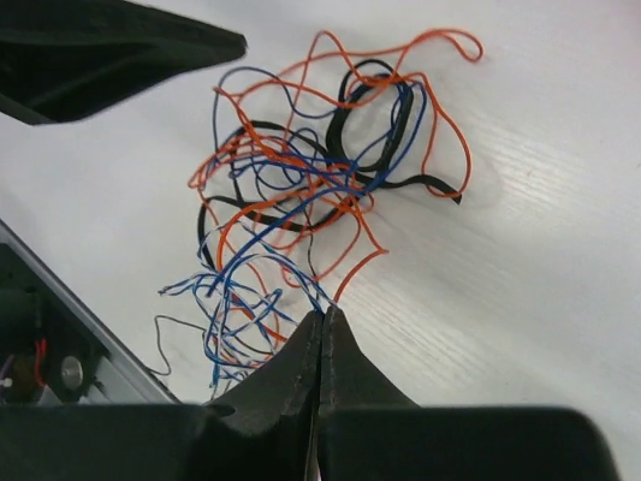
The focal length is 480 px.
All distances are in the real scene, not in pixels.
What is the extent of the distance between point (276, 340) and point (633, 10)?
27.5 cm

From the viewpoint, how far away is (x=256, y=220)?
33.8 centimetres

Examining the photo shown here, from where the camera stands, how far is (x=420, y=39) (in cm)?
28.3

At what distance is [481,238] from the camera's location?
25.7 centimetres

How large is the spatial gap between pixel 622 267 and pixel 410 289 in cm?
10.9

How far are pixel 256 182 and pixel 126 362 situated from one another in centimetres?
19.9

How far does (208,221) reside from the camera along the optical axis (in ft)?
1.191

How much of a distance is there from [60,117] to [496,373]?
23.3 centimetres

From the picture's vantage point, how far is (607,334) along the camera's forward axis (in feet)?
0.726

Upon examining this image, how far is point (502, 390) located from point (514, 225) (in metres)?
0.088

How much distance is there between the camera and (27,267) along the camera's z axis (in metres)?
0.474

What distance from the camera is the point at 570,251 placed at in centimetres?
23.3

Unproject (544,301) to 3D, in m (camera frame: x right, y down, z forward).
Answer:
(0.115, 0.031, 0.238)

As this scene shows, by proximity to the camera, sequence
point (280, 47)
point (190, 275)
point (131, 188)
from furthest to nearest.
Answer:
1. point (131, 188)
2. point (190, 275)
3. point (280, 47)

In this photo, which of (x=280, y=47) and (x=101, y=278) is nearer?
(x=280, y=47)

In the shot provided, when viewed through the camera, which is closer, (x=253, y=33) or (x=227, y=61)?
(x=227, y=61)

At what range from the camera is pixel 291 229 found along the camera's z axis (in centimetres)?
32.3

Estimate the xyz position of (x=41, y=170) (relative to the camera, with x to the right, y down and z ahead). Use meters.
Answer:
(-0.279, -0.070, 0.488)

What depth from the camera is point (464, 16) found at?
269mm

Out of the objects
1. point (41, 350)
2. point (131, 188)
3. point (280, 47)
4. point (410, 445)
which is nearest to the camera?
point (410, 445)

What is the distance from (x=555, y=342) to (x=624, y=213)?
0.071 m

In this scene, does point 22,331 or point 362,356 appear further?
point 22,331

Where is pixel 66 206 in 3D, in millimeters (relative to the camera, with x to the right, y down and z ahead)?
(-242, -32, 463)
